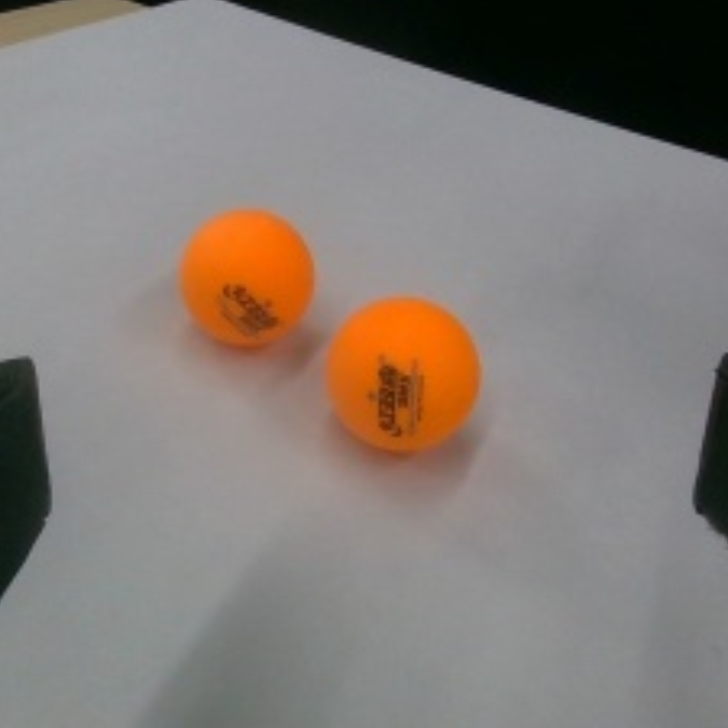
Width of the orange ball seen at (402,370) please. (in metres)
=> 0.038
